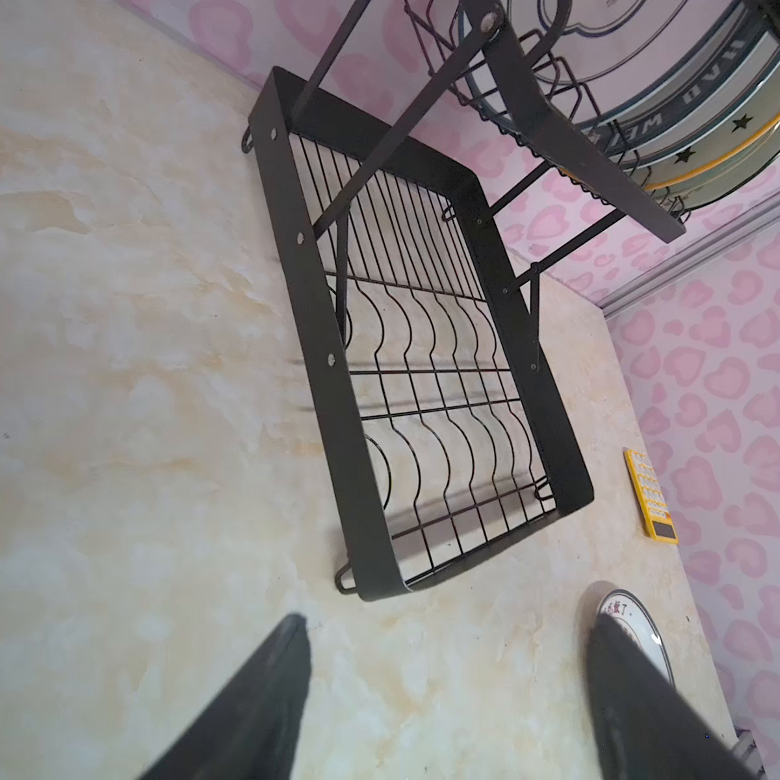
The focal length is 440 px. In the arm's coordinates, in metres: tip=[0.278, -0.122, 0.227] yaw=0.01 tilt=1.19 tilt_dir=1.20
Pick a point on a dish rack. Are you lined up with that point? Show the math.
Dish rack: pixel (450, 445)
Where the gripper would land if it went straight down: (158, 676)
Error right in the picture ≈ 0.197 m
Error up in the picture ≈ 0.183 m
Picture right, in the arm's axes = (cos(yaw), sin(yaw)) = (cos(0.01), sin(0.01)) = (1.000, 0.010)
Picture up, in the arm's axes = (-sin(yaw), cos(yaw)) = (-0.010, 1.000)
Move = error right × picture right + error up × picture up = 0.197 × (1.000, 0.010) + 0.183 × (-0.010, 1.000) = (0.195, 0.185) m
Goal = tip + move = (0.278, -0.122) + (0.195, 0.185) = (0.473, 0.063) m
Distance to move = √(0.195² + 0.185²) = 0.269 m
Lined up (within 0.02 m)? 0.269 ≥ 0.02, so no
